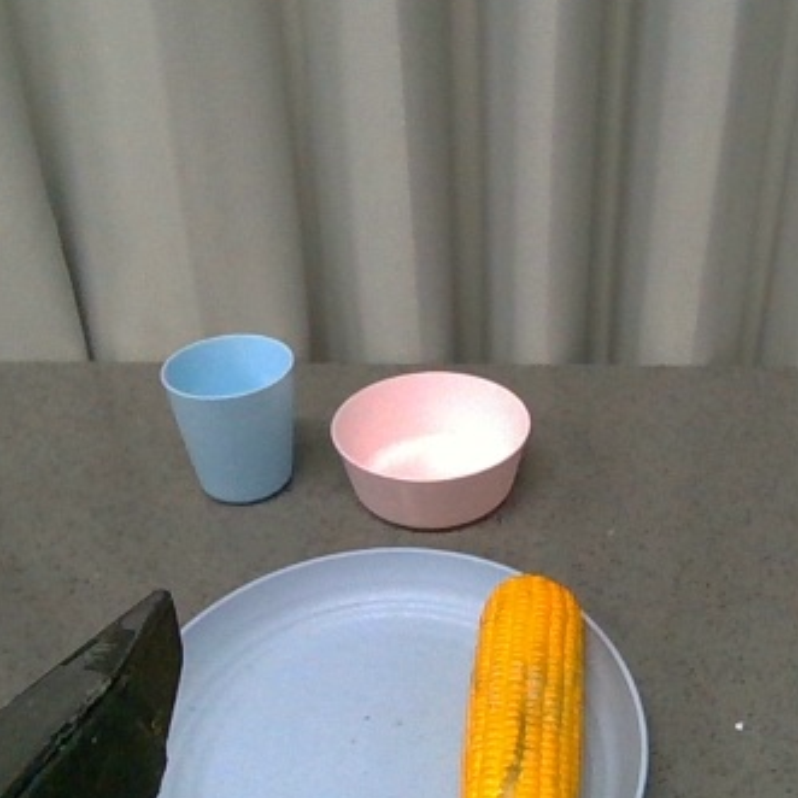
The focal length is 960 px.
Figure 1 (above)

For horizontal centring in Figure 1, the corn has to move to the left.
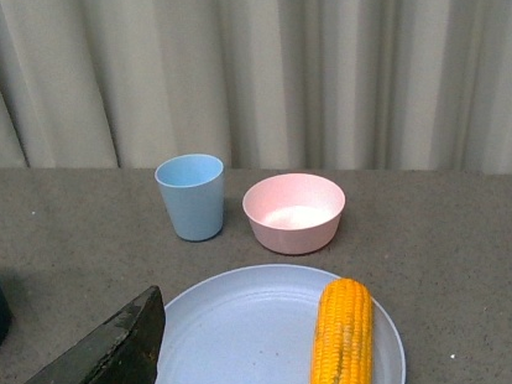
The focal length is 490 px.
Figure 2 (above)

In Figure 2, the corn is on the right.
